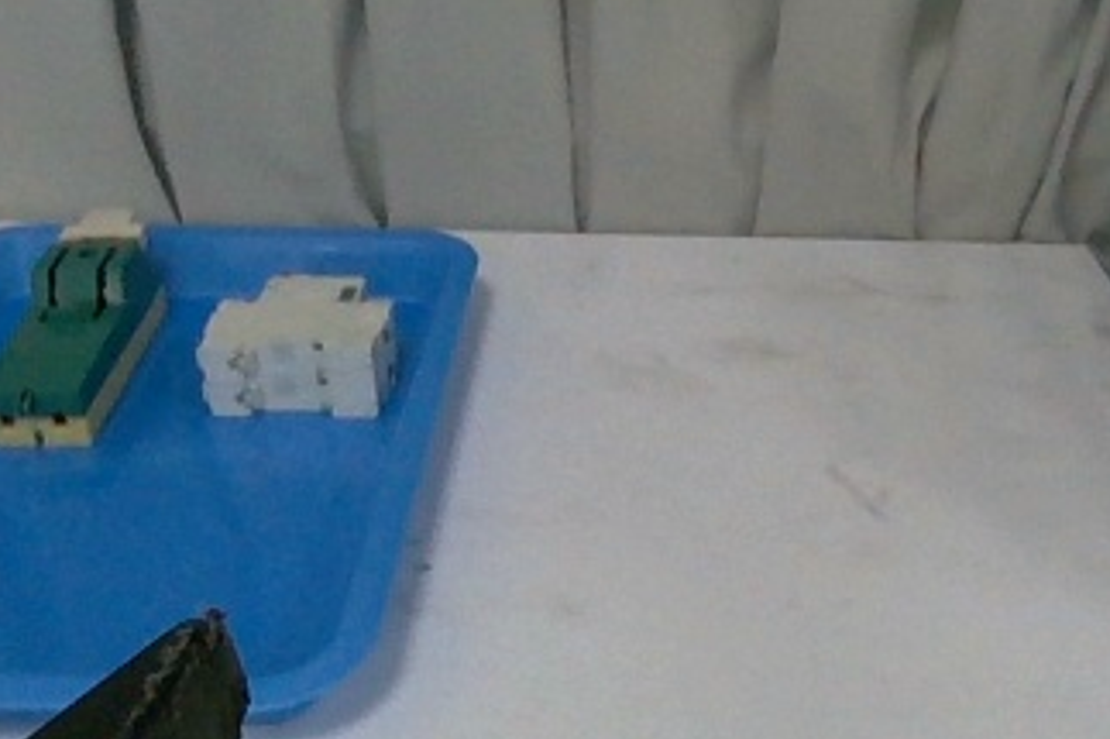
Q1. What's the minimum gripper opening that fits around the green switch block in centimeters?
A1. 5.4 cm

Q2. Determine the physical width of the white boxy component. (in centimeters)
A2. 8.2 cm

Q3. Along the viewing direction, how far away is the white boxy component in centimeters?
A3. 58.9 cm

Q4. Farther one, the green switch block or the table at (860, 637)?
A4. The green switch block

